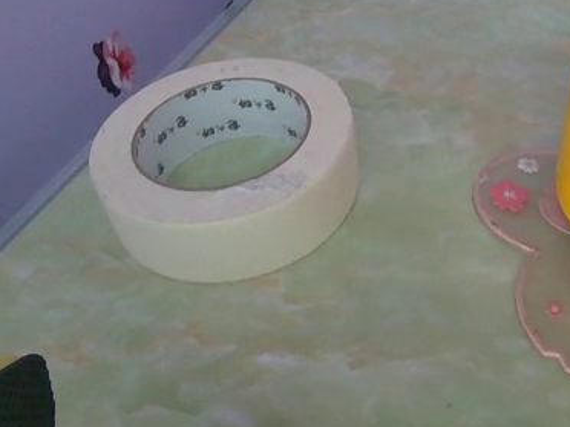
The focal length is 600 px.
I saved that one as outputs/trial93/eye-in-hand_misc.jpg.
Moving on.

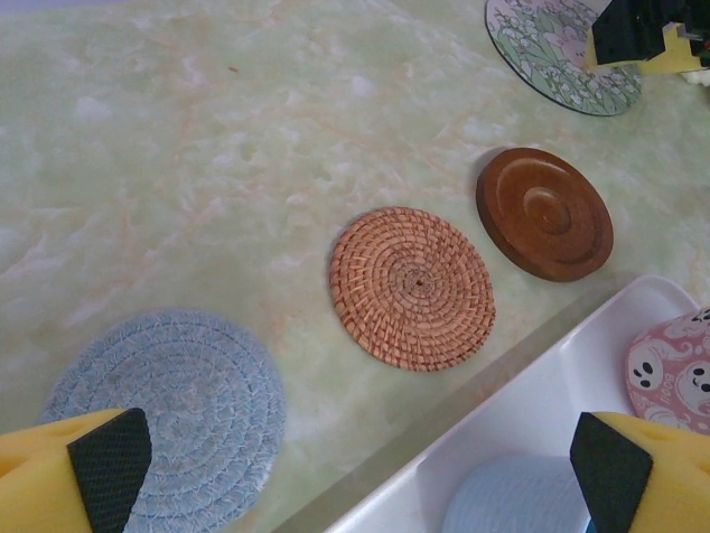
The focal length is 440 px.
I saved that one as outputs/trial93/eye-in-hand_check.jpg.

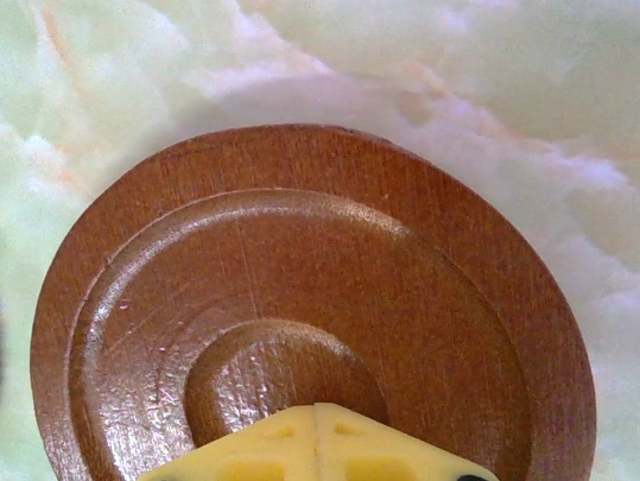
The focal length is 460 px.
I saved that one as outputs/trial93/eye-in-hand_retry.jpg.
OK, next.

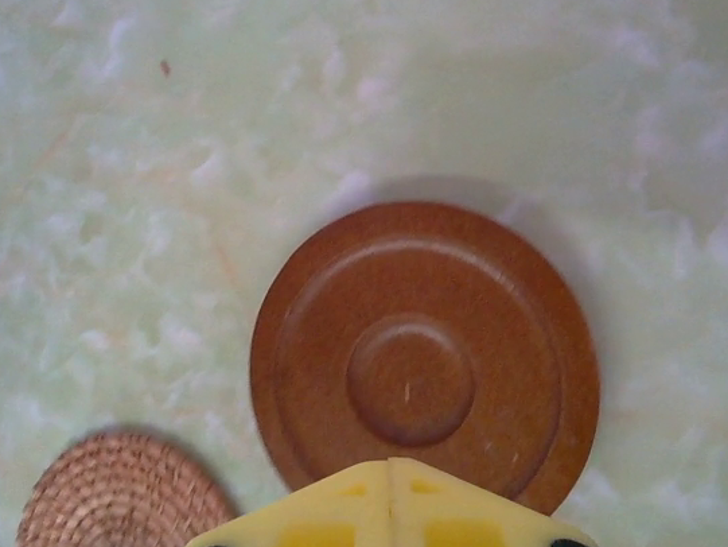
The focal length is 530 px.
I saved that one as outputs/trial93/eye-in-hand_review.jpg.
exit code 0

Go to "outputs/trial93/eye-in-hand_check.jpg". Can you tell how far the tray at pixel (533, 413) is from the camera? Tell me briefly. 256 mm from the camera.
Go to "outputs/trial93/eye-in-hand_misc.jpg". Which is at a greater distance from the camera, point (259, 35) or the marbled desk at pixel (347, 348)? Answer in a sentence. Point (259, 35) is the farther one.
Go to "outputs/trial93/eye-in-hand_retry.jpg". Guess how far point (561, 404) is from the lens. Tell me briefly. Roughly 79 mm.
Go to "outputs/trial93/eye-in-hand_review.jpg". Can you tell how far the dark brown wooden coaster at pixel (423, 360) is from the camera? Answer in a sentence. Its depth is about 161 mm.
